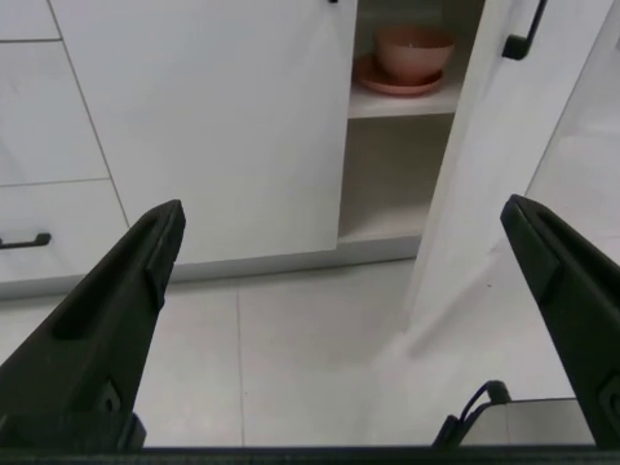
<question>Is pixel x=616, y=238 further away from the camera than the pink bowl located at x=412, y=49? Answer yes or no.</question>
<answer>yes</answer>
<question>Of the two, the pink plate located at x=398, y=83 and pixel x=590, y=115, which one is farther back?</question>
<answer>pixel x=590, y=115</answer>
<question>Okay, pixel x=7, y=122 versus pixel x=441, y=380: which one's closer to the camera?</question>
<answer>pixel x=7, y=122</answer>
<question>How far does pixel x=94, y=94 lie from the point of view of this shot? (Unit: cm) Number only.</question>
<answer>59.8</answer>
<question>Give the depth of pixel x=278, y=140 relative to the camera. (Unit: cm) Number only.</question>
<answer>68.8</answer>
